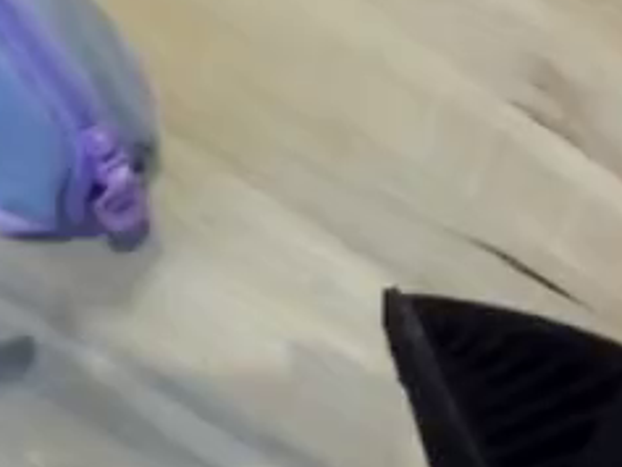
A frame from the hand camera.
how far away is the spot at pixel x=408, y=121 from the camera in this shot
About 0.409 m from the camera.

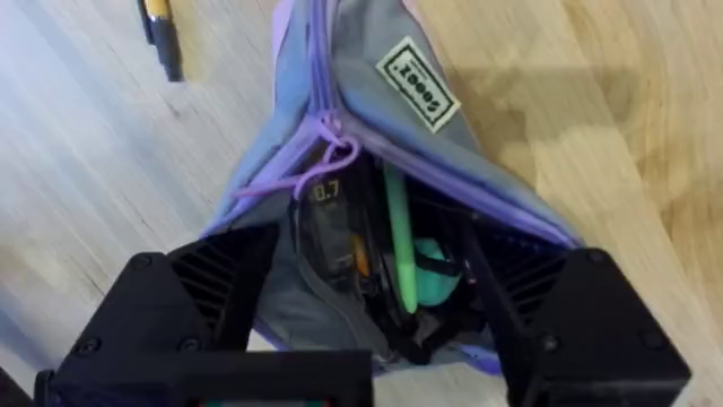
how far away is the spot at pixel x=349, y=306 from the camera in this shot
About 0.238 m from the camera.

